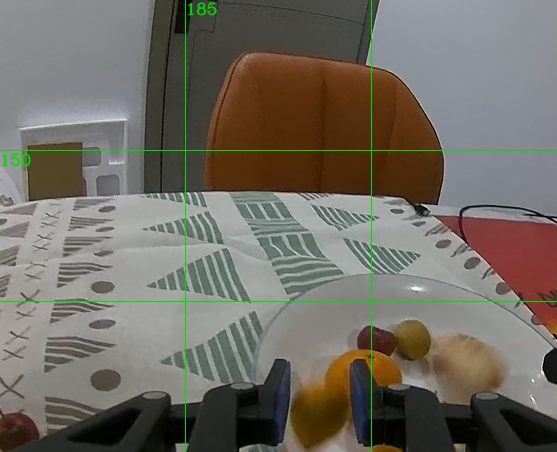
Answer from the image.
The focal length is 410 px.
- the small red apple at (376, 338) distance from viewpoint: 24.0 centimeters
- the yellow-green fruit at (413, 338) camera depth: 24.8 centimeters
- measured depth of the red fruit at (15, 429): 15.5 centimeters
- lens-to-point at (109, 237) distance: 35.6 centimeters
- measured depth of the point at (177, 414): 8.8 centimeters
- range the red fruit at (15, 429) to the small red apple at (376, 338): 21.9 centimeters
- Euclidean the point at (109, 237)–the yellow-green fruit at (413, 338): 27.9 centimeters
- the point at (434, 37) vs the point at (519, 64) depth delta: 33.8 centimeters
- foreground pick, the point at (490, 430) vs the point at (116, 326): the point at (490, 430)
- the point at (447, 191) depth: 121.0 centimeters
